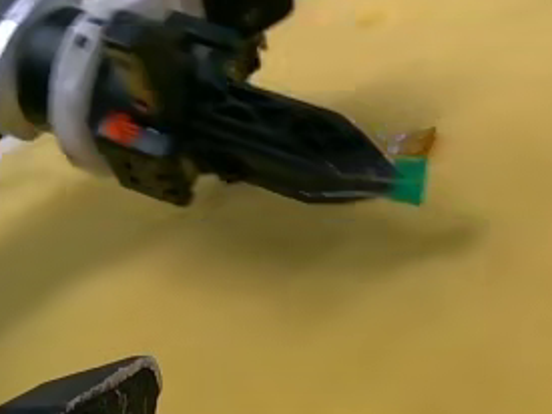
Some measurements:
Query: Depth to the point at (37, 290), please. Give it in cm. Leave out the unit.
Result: 33.5
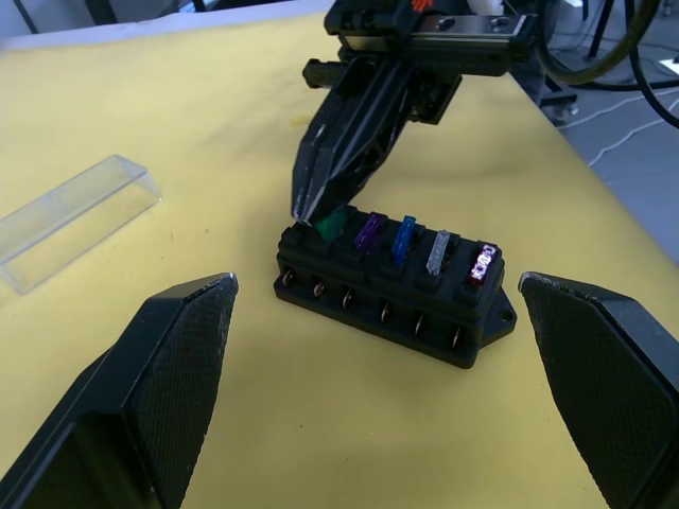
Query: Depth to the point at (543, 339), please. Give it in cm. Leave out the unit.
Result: 9.4
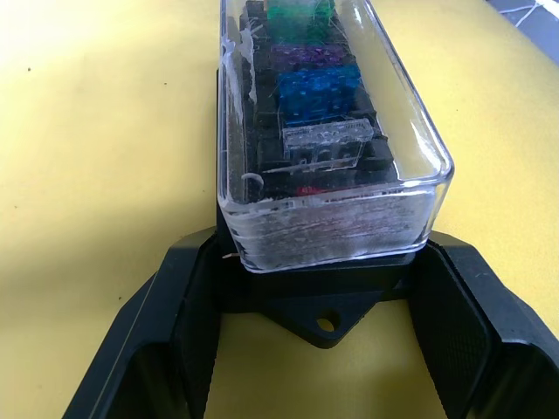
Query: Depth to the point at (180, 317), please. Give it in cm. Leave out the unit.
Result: 6.1
